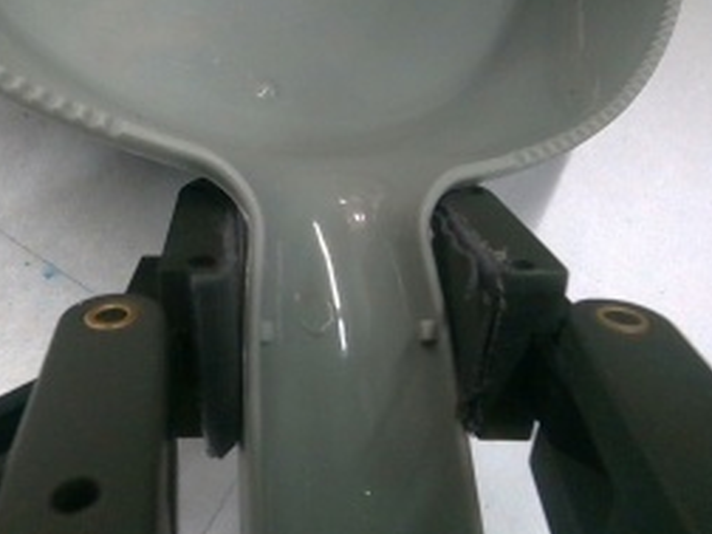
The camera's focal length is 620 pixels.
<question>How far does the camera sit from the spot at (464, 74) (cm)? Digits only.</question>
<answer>14.0</answer>
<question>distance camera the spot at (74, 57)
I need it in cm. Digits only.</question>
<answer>10.7</answer>
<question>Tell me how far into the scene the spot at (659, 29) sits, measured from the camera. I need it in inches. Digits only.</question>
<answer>4.8</answer>
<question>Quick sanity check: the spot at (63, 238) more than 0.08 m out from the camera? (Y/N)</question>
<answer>Y.</answer>
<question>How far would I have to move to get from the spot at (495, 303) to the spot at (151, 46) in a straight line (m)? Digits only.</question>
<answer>0.082</answer>
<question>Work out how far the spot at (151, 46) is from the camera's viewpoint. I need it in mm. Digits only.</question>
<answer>115</answer>
